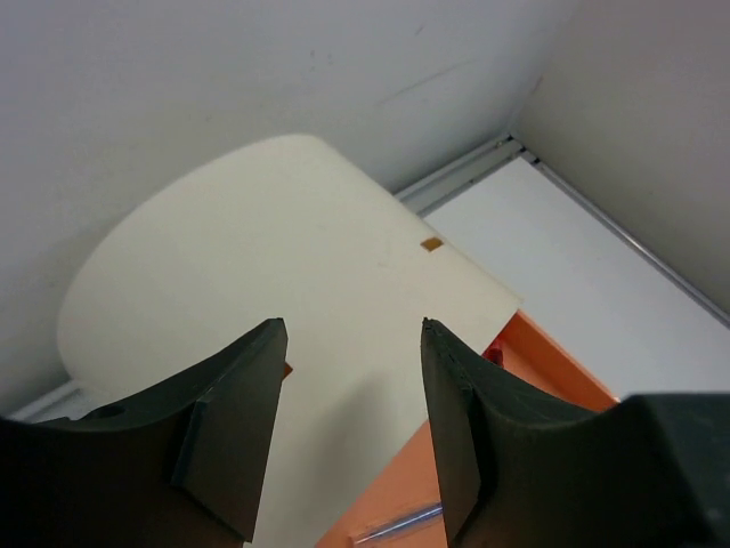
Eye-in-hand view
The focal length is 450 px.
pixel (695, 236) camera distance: 664 mm
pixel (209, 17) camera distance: 271 mm
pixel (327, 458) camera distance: 172 mm
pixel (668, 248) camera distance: 699 mm
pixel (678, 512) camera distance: 31 mm
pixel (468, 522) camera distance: 80 mm
